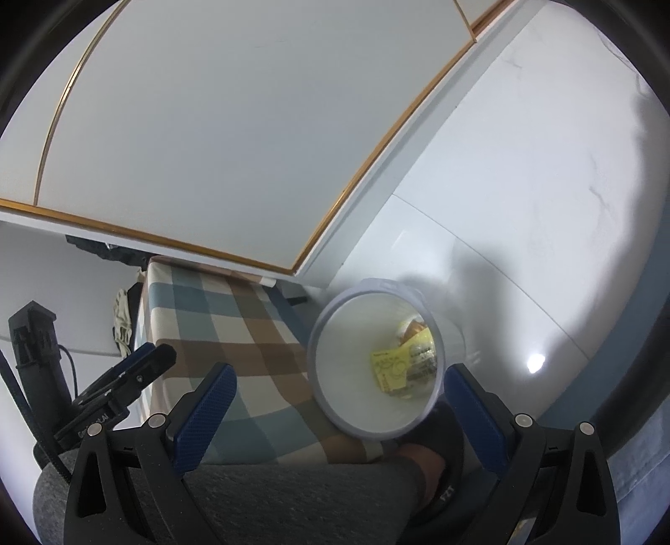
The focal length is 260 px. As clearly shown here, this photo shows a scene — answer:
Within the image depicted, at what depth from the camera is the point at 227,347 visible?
0.34 m

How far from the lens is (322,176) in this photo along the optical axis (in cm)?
45.7

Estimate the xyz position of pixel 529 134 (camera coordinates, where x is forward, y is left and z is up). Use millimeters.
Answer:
(381, -418, 348)

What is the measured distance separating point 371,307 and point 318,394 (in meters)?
0.16

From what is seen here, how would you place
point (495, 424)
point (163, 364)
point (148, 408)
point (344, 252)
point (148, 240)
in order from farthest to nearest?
1. point (344, 252)
2. point (148, 408)
3. point (148, 240)
4. point (163, 364)
5. point (495, 424)

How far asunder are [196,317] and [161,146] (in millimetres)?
264

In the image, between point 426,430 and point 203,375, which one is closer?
point 203,375

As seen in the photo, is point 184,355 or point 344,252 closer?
point 184,355

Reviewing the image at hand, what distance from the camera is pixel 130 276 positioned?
5.829 feet

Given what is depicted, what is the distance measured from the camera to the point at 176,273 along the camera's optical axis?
15.76 inches

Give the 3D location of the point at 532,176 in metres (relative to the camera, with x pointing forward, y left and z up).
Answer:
(0.381, -0.390, 0.233)

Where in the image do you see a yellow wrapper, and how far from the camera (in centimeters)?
(391, 369), 47.6 centimeters

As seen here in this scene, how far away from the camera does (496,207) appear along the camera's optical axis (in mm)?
432

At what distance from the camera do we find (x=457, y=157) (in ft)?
1.62

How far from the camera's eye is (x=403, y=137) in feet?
1.61

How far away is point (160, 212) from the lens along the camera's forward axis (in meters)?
0.31

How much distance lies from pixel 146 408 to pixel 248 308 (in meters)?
0.32

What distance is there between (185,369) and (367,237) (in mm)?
494
